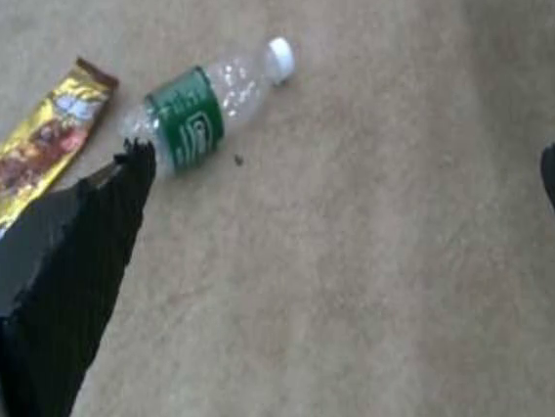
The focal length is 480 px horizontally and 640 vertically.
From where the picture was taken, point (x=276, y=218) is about 43.2 cm away.
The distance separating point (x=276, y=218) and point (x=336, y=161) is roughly 7.2 cm.
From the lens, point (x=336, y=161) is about 44.9 cm away.
